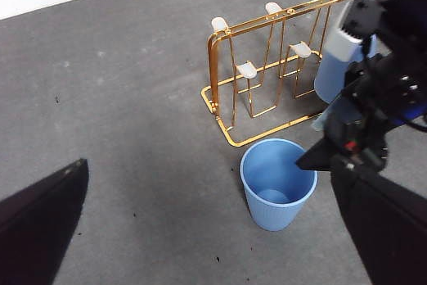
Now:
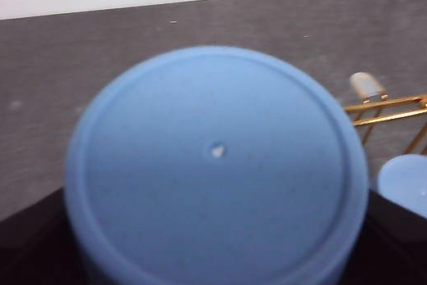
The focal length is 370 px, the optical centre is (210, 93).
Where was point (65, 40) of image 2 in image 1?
[113, 9]
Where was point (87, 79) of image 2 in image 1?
[139, 32]
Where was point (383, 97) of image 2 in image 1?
out of view
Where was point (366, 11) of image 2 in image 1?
out of view
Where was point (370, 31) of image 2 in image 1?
out of view
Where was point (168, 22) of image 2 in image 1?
out of view
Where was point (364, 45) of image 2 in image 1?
out of view
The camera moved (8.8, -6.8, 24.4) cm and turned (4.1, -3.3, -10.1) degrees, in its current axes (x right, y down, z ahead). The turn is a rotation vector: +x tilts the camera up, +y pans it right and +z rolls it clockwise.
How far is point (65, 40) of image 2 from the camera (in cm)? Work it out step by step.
Match in image 1: (113, 9)
Lens distortion: small
With the camera's turn undone = (113, 9) rotated by (-4.1, 3.3, 10.1) degrees = (150, 24)
Disparity in x = 150 - 65 = 85 px
Pixels from centre = 150 - 210 = -60 px
Depth = (focal length × move right - pixels from centre × move ahead) / disparity = (370 × 8.8 - (-60) × 24.4) / 85 = (3256 - (-1464)) / 85 = 4720 / 85 = 55.5 cm
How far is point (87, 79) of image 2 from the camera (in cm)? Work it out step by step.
Match in image 1: (139, 32)
Lens distortion: small
With the camera's turn undone = (139, 32) rotated by (-4.1, 3.3, 10.1) degrees = (171, 50)
Disparity in x = 171 - 87 = 84 px
Pixels from centre = 171 - 210 = -39 px
Depth = (focal length × move right - pixels from centre × move ahead) / disparity = (370 × 8.8 - (-39) × 24.4) / 84 = (3256 - (-951.6)) / 84 = 4207.6 / 84 = 50.1 cm
